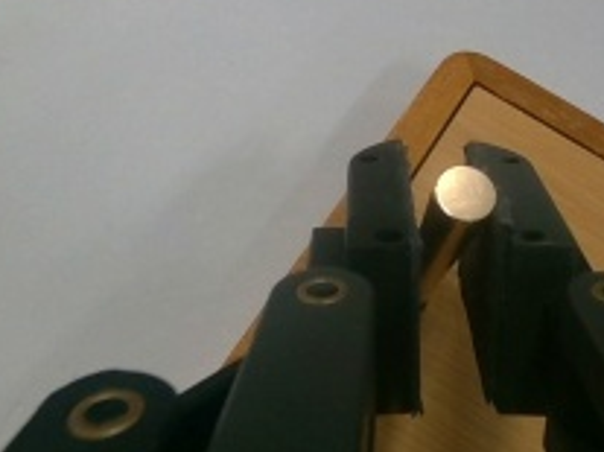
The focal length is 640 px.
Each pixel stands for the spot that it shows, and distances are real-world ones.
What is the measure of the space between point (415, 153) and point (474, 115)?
0.017 meters

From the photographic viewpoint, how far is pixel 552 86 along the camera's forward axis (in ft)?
0.542

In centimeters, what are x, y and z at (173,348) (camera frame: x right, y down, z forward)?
(-2.4, 2.3, 12.4)

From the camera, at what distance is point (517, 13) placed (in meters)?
0.176

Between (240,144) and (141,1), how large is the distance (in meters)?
0.045

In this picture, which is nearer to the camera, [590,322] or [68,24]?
[590,322]

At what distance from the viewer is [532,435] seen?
0.092 m

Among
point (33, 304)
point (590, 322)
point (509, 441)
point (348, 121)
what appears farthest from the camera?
point (348, 121)

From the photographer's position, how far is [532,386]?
0.256 ft

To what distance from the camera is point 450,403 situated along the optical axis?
9.4 cm

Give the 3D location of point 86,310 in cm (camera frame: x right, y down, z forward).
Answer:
(-3.9, 1.6, 12.5)

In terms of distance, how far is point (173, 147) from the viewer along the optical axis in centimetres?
14.1

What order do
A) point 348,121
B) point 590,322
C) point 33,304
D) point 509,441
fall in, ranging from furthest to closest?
point 348,121 → point 33,304 → point 509,441 → point 590,322

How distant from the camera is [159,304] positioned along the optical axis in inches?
4.99

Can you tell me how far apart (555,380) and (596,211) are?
5.0 cm

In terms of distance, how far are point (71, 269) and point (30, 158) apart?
2.6 cm

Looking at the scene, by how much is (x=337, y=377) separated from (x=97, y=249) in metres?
0.081

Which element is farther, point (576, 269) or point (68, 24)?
point (68, 24)

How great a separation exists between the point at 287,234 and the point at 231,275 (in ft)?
0.048

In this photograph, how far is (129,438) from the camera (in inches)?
2.33

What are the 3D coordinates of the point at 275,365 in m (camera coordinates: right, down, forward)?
(-0.002, 0.014, 0.064)

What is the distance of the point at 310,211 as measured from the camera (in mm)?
140

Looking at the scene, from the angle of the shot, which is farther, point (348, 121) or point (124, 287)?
point (348, 121)
